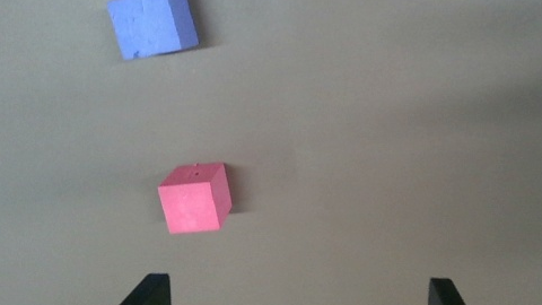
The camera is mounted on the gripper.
open gripper how much for the pinkish-red cube @ (195, 197)? (Unit: cm) Roughly is fine. Don't use digits.
Eight centimetres

If you stretched a string from the blue-purple cube @ (151, 23) straight to the pinkish-red cube @ (195, 197), how long would it be? (Unit: cm) Roughly is fine. Don't use digits.
Nineteen centimetres

Looking at this photo, what's the depth of the pinkish-red cube @ (195, 197)? (Unit: cm) Roughly is fine. Don't use digits.
Forty-eight centimetres

